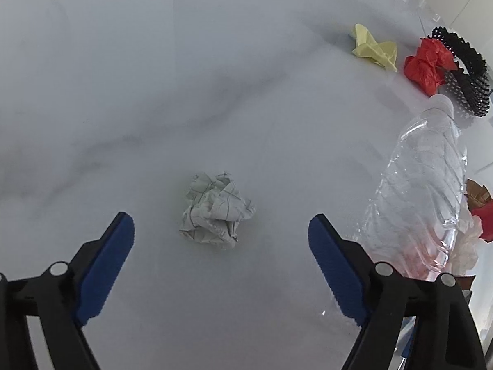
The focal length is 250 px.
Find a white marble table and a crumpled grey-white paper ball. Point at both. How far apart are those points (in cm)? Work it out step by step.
White marble table: at (183, 71), depth ≈ 19.1 cm
Crumpled grey-white paper ball: at (214, 210), depth ≈ 12.6 cm
Offset across the image ≈ 9.7 cm
Depth offset = 19.1 - 12.6 = 6.5 cm
Straight-line distance = √(offset across the image² + depth offset²) = √(9.7² + 6.5²) = 11.7 cm
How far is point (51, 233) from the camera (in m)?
0.133
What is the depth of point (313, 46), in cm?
22.0
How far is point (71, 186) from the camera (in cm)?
14.7
